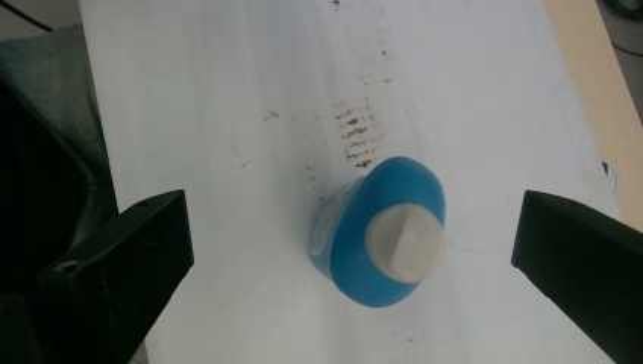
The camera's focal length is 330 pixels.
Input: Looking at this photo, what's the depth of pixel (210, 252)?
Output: Roughly 30.8 centimetres from the viewpoint.
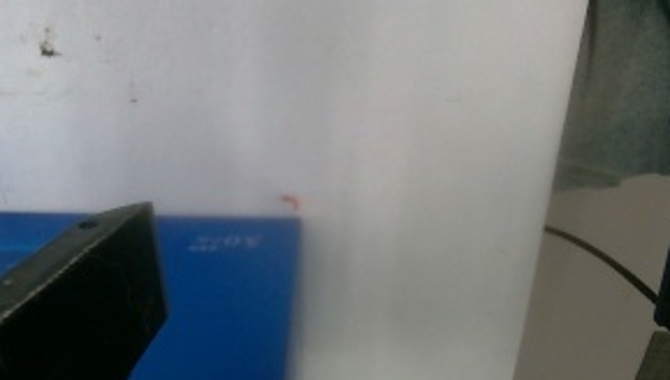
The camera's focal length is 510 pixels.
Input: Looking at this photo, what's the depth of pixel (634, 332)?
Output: Roughly 106.9 centimetres from the viewpoint.
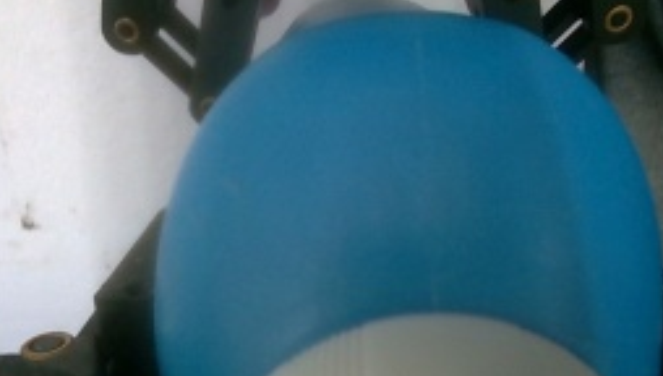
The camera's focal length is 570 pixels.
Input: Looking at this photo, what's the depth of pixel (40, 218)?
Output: Roughly 26.8 centimetres from the viewpoint.
